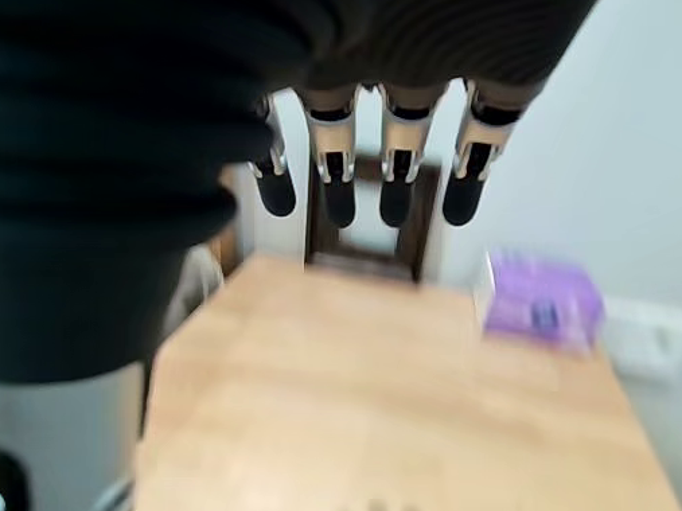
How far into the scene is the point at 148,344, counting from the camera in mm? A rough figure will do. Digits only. 80
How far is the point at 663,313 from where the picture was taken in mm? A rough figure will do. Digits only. 653
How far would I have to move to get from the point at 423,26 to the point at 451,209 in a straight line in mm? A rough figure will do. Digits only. 113
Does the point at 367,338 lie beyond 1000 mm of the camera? No.
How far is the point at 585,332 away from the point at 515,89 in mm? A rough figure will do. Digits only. 618
